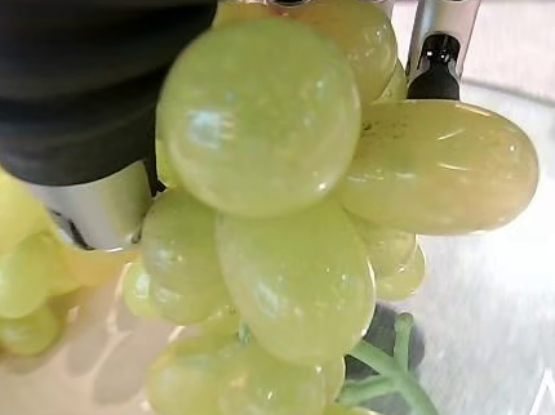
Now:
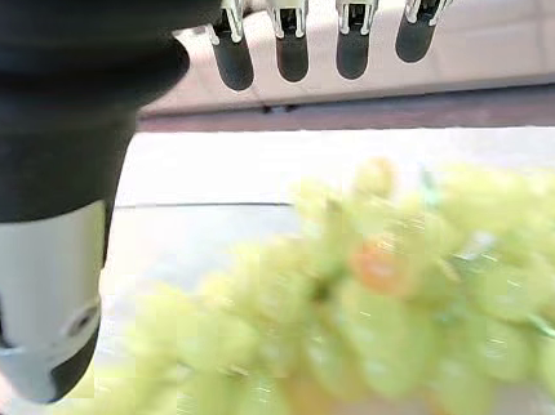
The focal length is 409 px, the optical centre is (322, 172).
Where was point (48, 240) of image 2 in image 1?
on the gripper
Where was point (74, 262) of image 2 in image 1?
on the gripper
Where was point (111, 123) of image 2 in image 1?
on the gripper
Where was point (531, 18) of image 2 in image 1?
out of view
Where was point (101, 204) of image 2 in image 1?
on the gripper
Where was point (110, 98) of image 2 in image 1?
on the gripper
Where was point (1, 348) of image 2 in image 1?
on the gripper
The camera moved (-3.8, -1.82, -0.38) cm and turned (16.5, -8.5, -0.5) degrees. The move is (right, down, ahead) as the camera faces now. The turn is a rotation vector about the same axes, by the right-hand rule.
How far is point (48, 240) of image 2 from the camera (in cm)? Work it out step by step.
In image 1: it moves with the camera, so can't triangulate
Estimated depth ≈ 6.7 cm
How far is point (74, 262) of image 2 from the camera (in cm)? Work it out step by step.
In image 1: it moves with the camera, so can't triangulate
Estimated depth ≈ 7.5 cm
